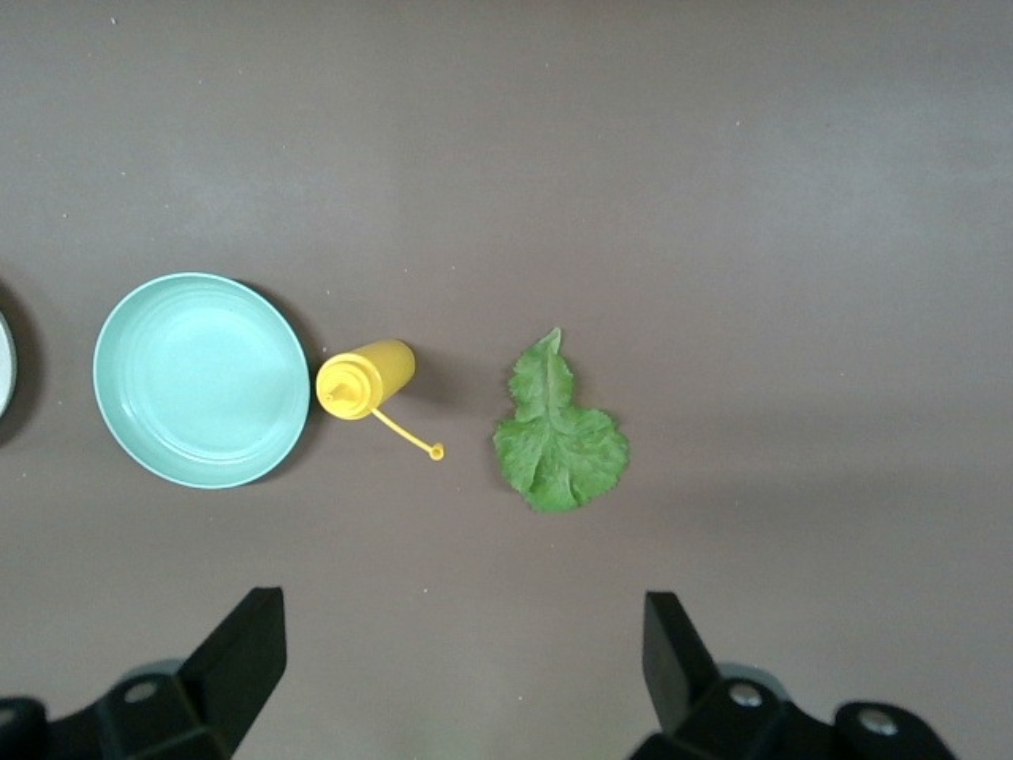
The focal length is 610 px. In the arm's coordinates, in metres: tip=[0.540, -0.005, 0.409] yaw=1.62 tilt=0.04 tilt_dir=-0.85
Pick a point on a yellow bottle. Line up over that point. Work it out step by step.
Yellow bottle: at (366, 382)
Going straight down, the gripper lands at: (508, 385)
Error right in the image ≈ -0.093 m
Error up in the image ≈ 0.025 m
Image right, in the arm's axes = (cos(yaw), sin(yaw)) = (cos(1.62), sin(1.62)) = (-0.049, 0.999)
Image up, in the arm's axes = (-sin(yaw), cos(yaw)) = (-0.999, -0.049)
Move = error right * image right + error up * image up = -0.093 * (-0.049, 0.999) + 0.025 * (-0.999, -0.049) = (-0.020, -0.094) m
Target = tip + move = (0.540, -0.005) + (-0.020, -0.094) = (0.520, -0.099) m
Distance to move = sqrt((-0.020)^2 + (-0.094)^2) = 0.096 m
Lined up before moving (within 0.02 m)? 0.096 >= 0.02, so no
